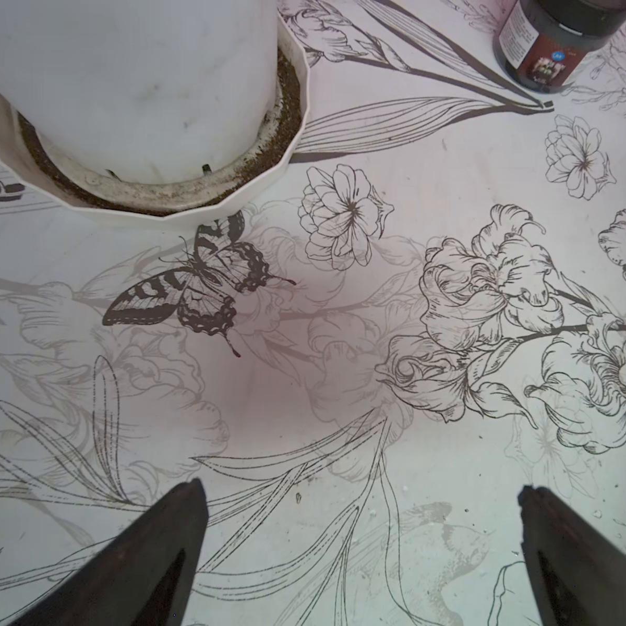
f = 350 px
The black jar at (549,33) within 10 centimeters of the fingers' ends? nope
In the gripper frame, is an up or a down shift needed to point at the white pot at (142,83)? up
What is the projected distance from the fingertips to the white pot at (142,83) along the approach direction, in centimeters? 9.2 centimeters
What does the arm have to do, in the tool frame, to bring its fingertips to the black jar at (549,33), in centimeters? right: 11.8 centimeters, up: 13.3 centimeters, forward: 21.3 centimeters
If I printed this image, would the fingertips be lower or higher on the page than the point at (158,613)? higher
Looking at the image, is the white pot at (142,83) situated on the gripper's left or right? left
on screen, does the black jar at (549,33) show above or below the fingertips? above
